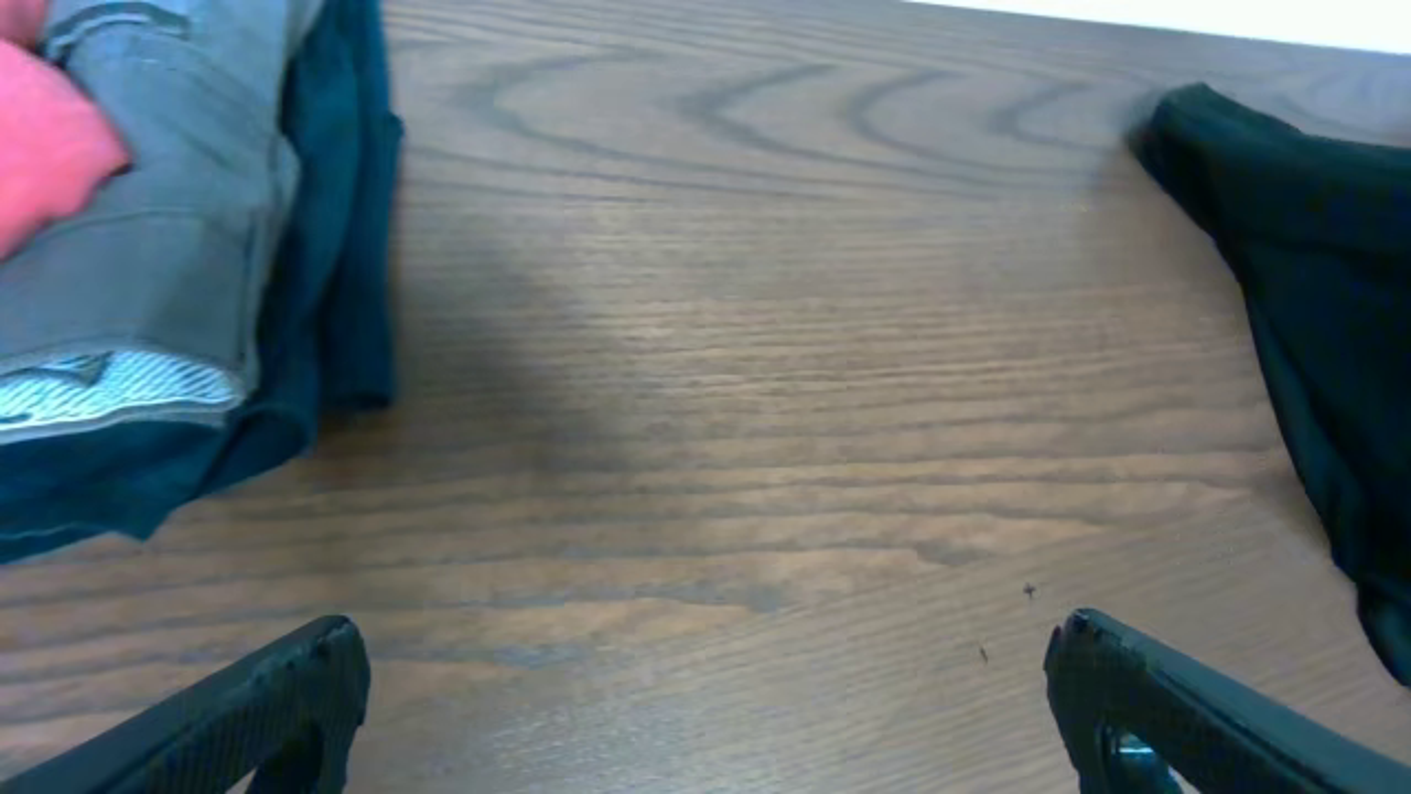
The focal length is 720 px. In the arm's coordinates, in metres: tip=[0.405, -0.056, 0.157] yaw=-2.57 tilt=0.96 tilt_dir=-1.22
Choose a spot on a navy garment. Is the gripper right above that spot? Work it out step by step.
Navy garment: at (91, 484)
Where the gripper would land: (557, 715)
Error right in the image ≈ -0.128 m
Error up in the image ≈ 0.048 m
Image right, in the arm's axes = (cos(yaw), sin(yaw)) = (cos(-2.57), sin(-2.57)) = (-0.841, -0.541)
Image up, in the arm's axes = (-sin(yaw), cos(yaw)) = (0.541, -0.841)
Move = error right × image right + error up × image up = -0.128 × (-0.841, -0.541) + 0.048 × (0.541, -0.841) = (0.134, 0.029) m
Goal = tip + move = (0.405, -0.056) + (0.134, 0.029) = (0.539, -0.027) m
Length of the move = √(0.134² + 0.029²) = 0.137 m
Lined up (within 0.02 m)? 0.137 ≥ 0.02, so no
